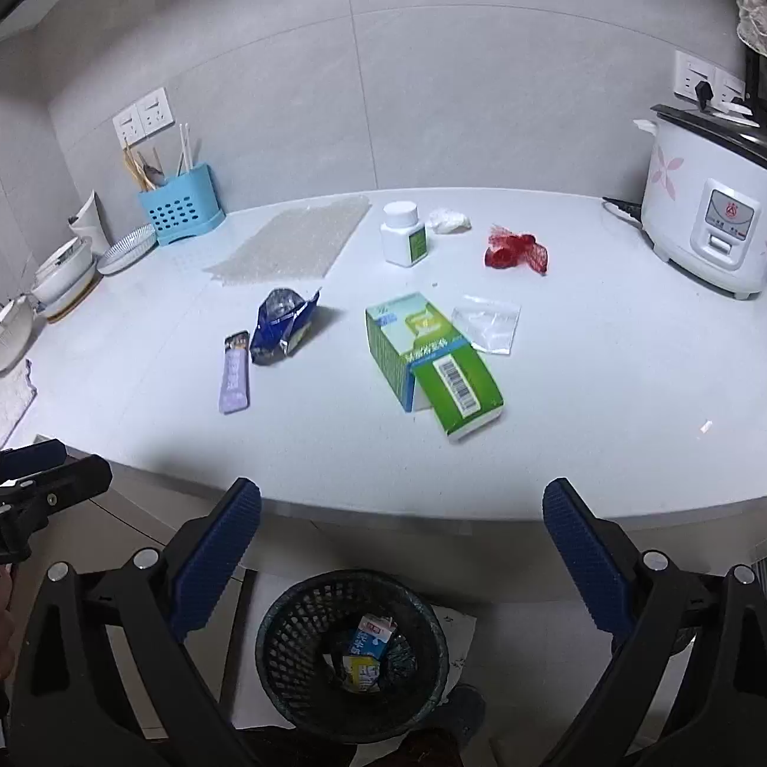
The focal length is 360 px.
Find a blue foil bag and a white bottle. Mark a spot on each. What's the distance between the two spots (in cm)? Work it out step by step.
Blue foil bag: at (281, 328), depth: about 31.0 cm
White bottle: at (404, 233), depth: about 36.9 cm
Offset in the image plane: about 15.7 cm
Depth offset = 36.9 - 31.0 = 5.9 cm
Total distance = sqrt(offset in the image plane^2 + depth offset^2) = sqrt(15.7^2 + 5.9^2) = 16.8 cm
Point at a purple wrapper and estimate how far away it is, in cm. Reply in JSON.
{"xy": [235, 377], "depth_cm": 31.3}
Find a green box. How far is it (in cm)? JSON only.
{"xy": [431, 366], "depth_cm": 24.0}
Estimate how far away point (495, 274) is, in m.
0.379
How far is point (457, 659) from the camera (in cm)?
57.8
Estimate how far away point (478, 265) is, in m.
0.392
